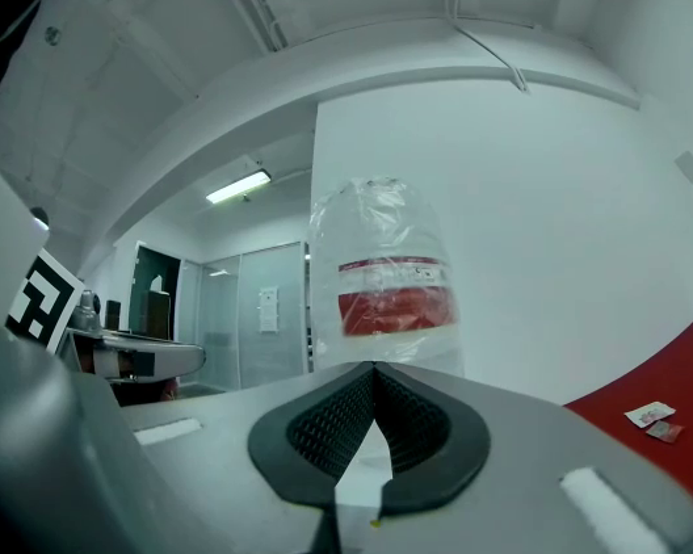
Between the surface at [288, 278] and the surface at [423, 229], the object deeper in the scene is the surface at [288, 278].
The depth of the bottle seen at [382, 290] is 241 millimetres.
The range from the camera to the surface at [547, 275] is 373 millimetres.
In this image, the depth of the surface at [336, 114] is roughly 728 millimetres.
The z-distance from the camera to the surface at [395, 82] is 666 millimetres.
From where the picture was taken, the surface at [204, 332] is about 3267 millimetres away.
